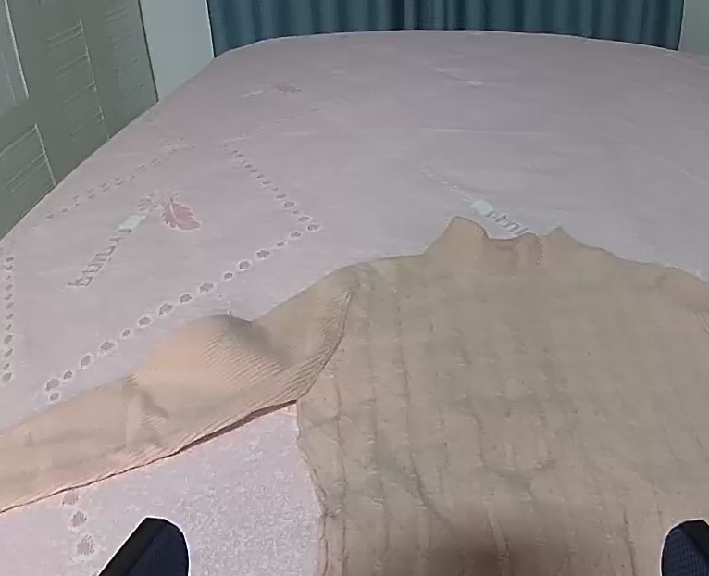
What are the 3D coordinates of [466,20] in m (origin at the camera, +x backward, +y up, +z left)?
(-1.946, 1.011, -0.388)

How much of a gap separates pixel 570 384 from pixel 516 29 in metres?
1.96

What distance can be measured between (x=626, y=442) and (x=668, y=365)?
0.265 feet

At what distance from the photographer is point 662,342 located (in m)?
0.38

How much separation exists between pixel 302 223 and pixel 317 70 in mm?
723

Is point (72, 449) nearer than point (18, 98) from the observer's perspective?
Yes

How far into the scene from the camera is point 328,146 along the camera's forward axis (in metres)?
0.81

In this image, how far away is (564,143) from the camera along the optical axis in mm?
765

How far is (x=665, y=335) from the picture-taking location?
1.275 ft

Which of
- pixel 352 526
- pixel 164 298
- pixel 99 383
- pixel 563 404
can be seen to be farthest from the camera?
pixel 164 298

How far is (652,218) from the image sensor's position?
0.58 m

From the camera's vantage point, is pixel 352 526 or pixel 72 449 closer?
pixel 352 526

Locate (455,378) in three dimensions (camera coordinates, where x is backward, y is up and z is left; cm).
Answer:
(-38.7, -6.2, -7.0)

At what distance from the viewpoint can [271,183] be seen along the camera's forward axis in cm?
72.2

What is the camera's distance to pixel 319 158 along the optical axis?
77.4cm

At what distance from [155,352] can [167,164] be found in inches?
18.52

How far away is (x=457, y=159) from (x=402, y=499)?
0.52 metres

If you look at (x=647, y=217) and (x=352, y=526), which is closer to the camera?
(x=352, y=526)

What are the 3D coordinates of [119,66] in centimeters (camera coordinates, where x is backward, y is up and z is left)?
(-209.0, 92.6, 97.7)

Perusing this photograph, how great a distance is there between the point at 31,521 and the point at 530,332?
395 millimetres

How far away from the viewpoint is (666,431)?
0.33m

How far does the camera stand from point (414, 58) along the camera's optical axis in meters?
1.23

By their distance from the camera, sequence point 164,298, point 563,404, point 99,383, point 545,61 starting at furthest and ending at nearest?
point 545,61
point 164,298
point 99,383
point 563,404
